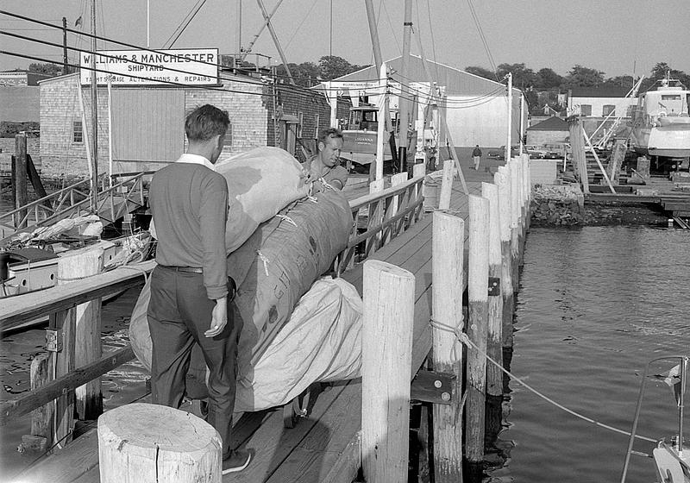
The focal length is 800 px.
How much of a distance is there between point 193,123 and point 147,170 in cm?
2767

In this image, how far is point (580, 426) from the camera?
964cm

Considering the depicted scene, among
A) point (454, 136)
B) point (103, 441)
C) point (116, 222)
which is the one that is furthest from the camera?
point (454, 136)

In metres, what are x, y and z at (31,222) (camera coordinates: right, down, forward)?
(-8.87, -0.55, 22.64)

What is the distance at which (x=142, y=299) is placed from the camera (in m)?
4.78

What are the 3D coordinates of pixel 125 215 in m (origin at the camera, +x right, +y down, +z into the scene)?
(-5.40, -0.65, 19.70)

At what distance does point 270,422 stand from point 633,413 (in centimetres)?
664

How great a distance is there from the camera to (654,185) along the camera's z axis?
35.3 metres

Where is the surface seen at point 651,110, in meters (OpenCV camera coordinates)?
(18.47, -7.87, 48.22)

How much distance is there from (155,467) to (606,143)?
56872 mm

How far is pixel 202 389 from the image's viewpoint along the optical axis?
454 cm

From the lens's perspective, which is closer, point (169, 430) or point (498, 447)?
point (169, 430)

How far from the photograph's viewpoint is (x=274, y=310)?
4.70 metres

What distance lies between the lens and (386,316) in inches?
179

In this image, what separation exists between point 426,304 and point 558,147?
51.9 metres

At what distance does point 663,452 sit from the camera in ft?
17.3

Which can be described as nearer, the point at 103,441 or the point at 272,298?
the point at 103,441

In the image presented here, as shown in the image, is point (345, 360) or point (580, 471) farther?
point (580, 471)

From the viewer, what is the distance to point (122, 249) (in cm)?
1580

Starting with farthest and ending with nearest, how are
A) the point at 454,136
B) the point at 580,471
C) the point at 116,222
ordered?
the point at 454,136 → the point at 116,222 → the point at 580,471

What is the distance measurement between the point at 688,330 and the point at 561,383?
4551 mm

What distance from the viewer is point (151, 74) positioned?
97.5 feet

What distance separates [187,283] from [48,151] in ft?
107
